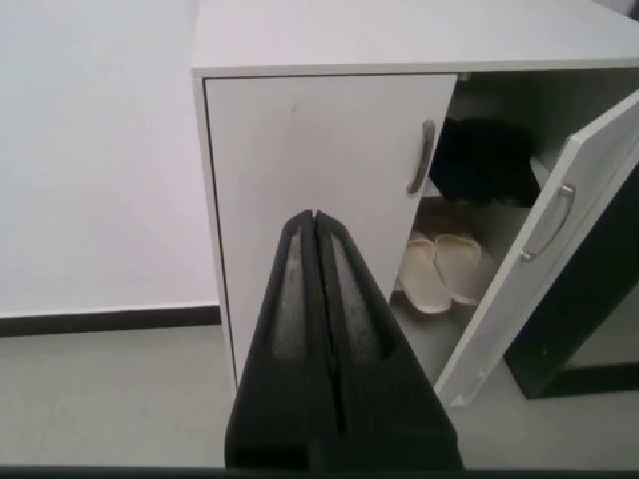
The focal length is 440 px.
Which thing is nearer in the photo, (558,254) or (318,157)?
(318,157)

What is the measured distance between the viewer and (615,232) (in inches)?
29.92

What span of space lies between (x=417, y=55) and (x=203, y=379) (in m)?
0.82

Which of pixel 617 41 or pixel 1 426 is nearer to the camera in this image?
pixel 617 41

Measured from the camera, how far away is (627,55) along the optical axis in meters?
0.46

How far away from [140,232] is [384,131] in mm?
583

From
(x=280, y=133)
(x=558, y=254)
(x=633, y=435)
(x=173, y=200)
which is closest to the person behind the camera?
(x=280, y=133)

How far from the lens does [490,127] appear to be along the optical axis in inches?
28.26

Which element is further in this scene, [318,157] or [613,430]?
[613,430]

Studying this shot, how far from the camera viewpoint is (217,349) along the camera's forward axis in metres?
1.03

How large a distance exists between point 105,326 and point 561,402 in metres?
1.08

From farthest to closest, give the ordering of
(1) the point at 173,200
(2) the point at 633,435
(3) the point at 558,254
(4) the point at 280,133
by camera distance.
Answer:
(2) the point at 633,435 > (1) the point at 173,200 > (3) the point at 558,254 > (4) the point at 280,133

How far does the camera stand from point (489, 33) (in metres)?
0.47

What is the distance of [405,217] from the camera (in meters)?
0.55

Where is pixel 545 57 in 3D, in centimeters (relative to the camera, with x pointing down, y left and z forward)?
(-17.3, -21.3, 43.9)

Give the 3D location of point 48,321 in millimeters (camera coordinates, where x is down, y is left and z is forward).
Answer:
(193, 638, 969)

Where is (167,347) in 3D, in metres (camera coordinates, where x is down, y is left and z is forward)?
(0.260, 0.366, 1.014)

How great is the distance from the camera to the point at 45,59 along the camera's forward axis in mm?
604

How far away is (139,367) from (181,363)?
3.84 inches

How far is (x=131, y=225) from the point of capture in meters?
0.83

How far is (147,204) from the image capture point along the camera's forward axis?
0.80 m

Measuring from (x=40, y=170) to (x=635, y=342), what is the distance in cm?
118.1

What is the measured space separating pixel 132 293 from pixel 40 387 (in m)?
0.29
